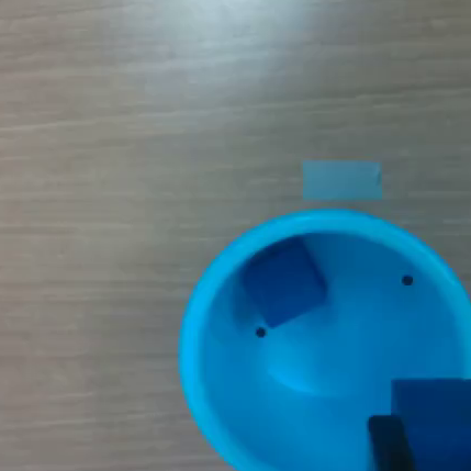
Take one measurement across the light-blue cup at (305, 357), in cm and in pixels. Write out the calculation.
Physical size ≈ 9.9 cm
Opposite edges: (213, 445), (425, 244)
Apparent size = sqrt((425 - 213)^2 + (445 - 244)^2) = 292 px
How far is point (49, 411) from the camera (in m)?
0.307
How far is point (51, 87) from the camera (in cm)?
28.4
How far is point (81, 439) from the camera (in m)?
0.308
